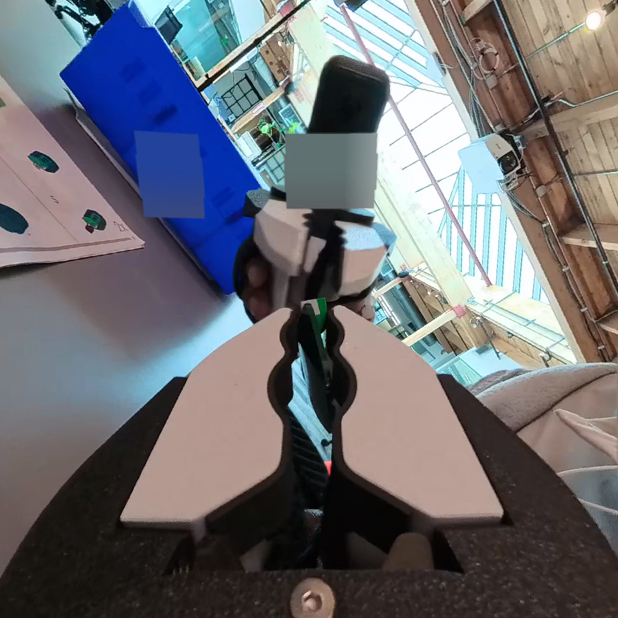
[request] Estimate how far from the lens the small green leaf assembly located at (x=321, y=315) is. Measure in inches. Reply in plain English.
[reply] 5.1 inches, roughly.
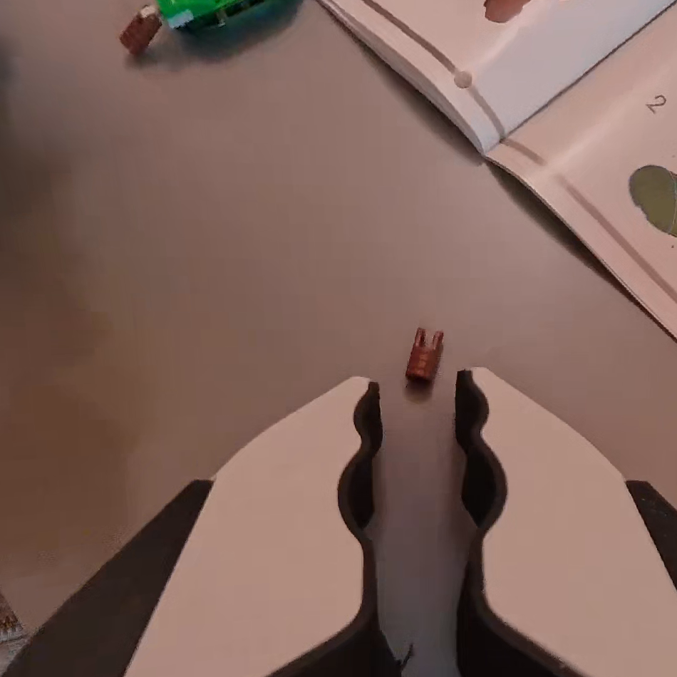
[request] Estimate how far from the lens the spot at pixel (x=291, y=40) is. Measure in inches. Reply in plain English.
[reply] 8.2 inches, roughly.
